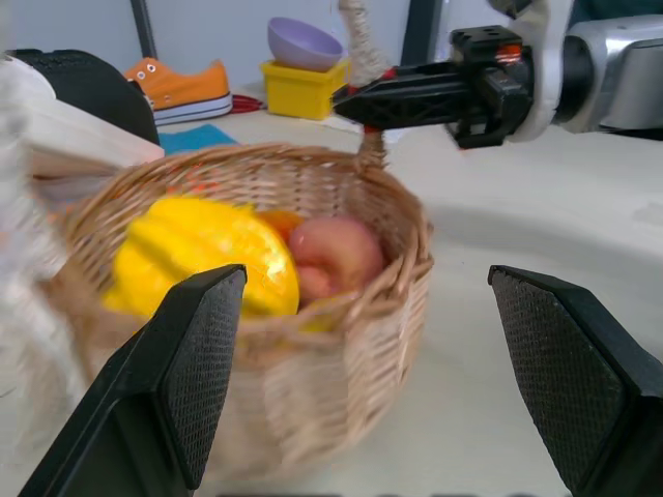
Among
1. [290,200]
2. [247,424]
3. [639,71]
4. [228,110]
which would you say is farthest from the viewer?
[228,110]

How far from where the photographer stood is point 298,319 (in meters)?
0.145

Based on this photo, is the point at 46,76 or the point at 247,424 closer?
the point at 247,424

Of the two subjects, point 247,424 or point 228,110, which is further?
point 228,110

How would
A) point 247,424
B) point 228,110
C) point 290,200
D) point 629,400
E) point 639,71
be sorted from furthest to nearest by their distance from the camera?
1. point 228,110
2. point 290,200
3. point 639,71
4. point 247,424
5. point 629,400

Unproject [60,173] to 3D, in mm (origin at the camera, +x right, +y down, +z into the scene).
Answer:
(-211, -60, 313)

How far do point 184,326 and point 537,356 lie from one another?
69 mm

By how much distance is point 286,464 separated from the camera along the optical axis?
0.588 ft

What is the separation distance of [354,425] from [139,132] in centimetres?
35.0

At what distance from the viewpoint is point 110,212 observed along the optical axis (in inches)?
9.97

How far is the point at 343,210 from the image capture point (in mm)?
283

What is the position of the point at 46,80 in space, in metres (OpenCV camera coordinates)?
(-0.210, -0.124, 0.294)

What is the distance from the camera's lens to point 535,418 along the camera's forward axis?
8.2cm

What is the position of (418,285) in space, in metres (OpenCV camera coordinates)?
(0.038, 0.016, 0.185)

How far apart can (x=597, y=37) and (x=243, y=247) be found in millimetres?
226

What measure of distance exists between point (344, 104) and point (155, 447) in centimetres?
20.8

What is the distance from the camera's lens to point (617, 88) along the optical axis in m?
0.230

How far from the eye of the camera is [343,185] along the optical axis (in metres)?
0.279

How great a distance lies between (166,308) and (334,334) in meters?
0.082

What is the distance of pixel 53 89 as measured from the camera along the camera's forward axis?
1.000ft

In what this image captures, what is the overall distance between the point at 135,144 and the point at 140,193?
5.26 inches

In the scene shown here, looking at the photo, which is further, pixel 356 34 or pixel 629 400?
pixel 356 34

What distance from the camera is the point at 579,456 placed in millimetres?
67
